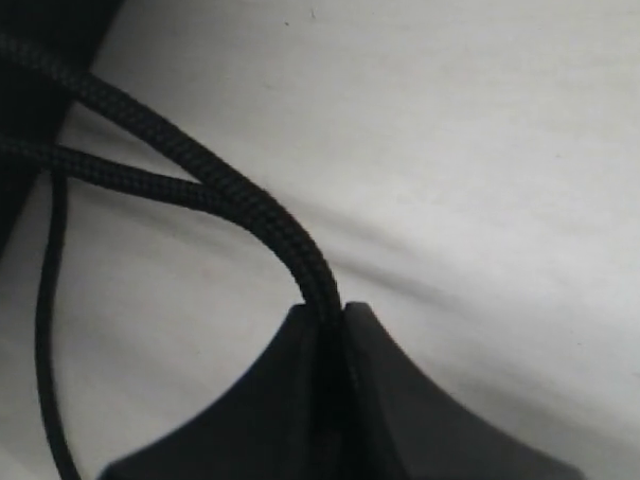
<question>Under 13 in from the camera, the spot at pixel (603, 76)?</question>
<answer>Yes.</answer>
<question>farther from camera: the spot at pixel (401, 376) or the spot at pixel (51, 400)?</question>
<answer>spot at pixel (51, 400)</answer>
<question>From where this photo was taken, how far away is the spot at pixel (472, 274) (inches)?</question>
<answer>7.8</answer>
